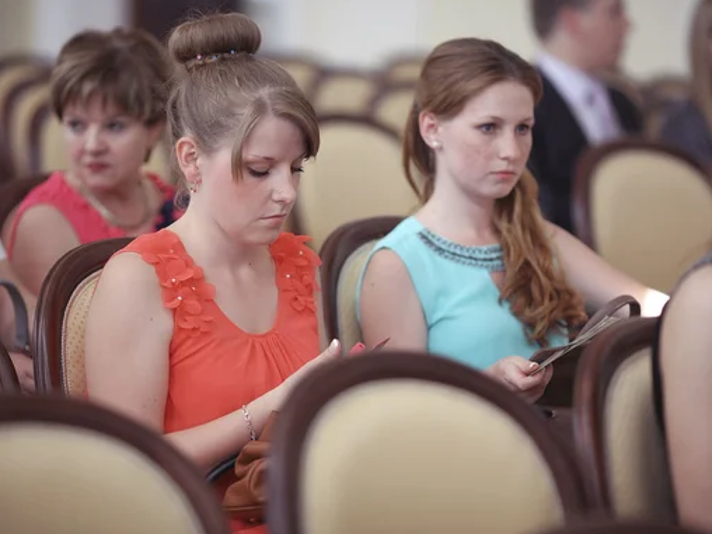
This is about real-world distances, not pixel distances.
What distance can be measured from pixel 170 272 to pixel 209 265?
185mm

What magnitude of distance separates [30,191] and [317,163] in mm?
1427

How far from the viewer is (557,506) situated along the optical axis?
2.87m

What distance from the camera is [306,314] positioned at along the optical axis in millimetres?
4270

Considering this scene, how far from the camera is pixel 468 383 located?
2.95 metres

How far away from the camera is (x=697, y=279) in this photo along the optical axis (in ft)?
9.73

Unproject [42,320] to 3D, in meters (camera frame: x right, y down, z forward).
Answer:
(-0.52, 0.09, 4.02)

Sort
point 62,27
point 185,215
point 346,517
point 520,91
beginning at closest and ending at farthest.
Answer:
point 346,517
point 185,215
point 520,91
point 62,27

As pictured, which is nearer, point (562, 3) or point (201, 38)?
point (201, 38)

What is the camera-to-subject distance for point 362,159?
7.46 meters

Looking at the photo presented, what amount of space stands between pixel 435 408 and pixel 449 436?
5 centimetres

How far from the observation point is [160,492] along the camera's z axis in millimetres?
2582

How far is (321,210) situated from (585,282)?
2237 millimetres

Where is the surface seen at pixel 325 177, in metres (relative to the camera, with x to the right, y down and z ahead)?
(-0.09, -0.27, 7.32)

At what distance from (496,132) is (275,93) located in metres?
1.00

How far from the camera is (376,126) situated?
758 cm

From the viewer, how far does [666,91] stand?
14.6 m

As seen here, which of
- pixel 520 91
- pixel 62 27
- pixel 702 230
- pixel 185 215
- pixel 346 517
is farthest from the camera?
pixel 62 27

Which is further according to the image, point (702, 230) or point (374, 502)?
point (702, 230)

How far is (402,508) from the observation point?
108 inches

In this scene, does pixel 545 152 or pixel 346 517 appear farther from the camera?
pixel 545 152

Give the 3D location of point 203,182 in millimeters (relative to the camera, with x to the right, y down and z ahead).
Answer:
(-247, -137, 3930)

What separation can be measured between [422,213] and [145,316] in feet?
4.47
